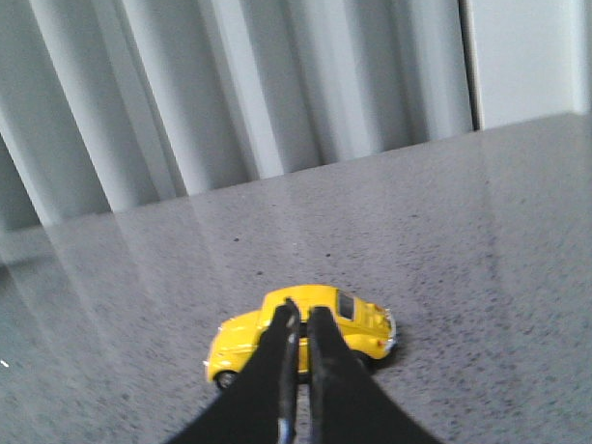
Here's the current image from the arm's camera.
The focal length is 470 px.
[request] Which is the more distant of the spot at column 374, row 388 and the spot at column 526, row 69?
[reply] spot at column 526, row 69
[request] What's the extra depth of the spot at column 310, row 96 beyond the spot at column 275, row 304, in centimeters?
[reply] 39.6
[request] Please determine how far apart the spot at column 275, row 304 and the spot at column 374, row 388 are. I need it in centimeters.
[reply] 19.3
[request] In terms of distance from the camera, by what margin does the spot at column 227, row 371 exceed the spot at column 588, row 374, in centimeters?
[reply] 4.9
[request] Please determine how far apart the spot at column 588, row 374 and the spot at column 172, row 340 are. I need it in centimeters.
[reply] 25.0
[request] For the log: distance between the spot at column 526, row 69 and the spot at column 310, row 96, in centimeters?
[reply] 27.8
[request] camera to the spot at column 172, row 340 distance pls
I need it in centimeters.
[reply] 33.7
